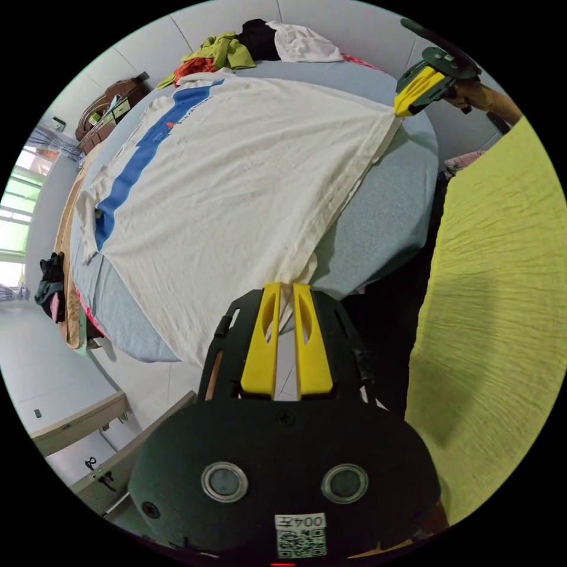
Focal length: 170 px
1. What depth would a depth sensor at the camera report for point column 368, row 234? Report lengths in cm. Digits only.
18.9
2. How far into the scene is point column 161, row 331, counting from the camera? Report lengths in cm. Digits only.
21.1
3. Report the depth value at point column 401, row 223. Report lengths in cm. Digits only.
18.5
4. What is the distance between the camera and point column 365, row 195? Report lengths in cm. Digits only.
18.8
5. I'd like the distance from the camera to point column 403, row 237. Report lengths in cm. Digits only.
18.6
6. Report the depth value at point column 298, row 164. Report lengths in cm. Digits only.
19.2
